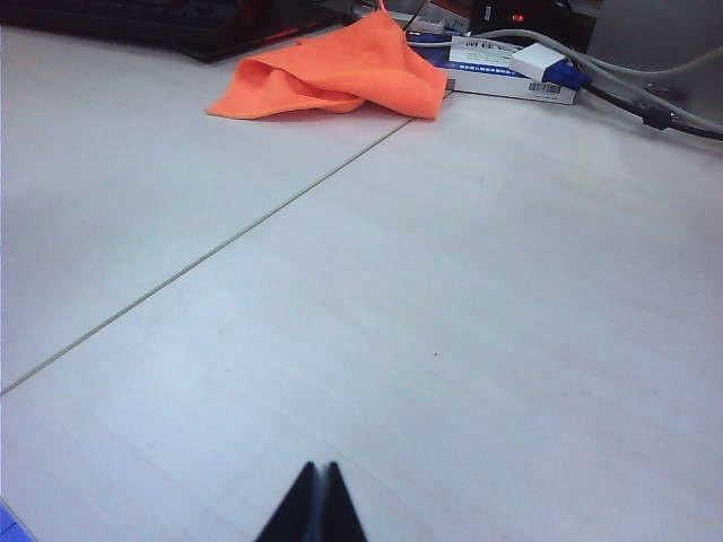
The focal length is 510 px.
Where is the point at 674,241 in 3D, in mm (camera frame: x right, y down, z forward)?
(225, -21, 379)

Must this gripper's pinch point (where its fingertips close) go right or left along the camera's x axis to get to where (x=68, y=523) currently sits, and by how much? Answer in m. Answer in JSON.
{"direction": "left", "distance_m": 0.117}

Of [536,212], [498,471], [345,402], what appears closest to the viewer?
[498,471]

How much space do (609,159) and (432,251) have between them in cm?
21.6

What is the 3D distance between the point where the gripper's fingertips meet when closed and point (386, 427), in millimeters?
167

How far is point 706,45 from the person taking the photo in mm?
474

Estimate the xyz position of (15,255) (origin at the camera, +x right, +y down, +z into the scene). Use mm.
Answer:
(-227, -9, 332)

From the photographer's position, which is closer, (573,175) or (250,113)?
(573,175)

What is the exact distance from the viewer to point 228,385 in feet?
0.884

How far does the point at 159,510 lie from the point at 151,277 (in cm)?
15.0

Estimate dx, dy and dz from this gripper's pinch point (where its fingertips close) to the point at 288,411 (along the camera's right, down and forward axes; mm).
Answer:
(-31, 35, 164)

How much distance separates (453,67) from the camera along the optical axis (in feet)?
1.751

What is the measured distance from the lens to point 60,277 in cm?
32.0

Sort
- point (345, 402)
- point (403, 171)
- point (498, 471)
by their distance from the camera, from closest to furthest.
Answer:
point (498, 471)
point (345, 402)
point (403, 171)

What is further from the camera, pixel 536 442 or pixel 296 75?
pixel 296 75

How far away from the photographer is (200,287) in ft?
1.049

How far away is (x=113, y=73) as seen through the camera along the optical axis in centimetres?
53.2

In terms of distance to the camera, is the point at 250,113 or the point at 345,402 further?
the point at 250,113

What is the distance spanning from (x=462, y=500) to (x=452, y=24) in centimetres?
56.3

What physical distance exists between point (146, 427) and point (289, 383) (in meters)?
0.071

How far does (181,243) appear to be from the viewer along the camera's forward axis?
348 millimetres

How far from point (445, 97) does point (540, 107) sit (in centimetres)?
9.7

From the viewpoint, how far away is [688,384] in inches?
11.26

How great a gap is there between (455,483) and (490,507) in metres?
0.018

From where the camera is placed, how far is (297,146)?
44.9 centimetres

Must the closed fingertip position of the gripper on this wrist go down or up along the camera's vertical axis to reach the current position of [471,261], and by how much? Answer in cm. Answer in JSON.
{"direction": "up", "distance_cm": 4.3}

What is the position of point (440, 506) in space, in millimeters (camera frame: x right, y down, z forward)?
(32, 106, 230)
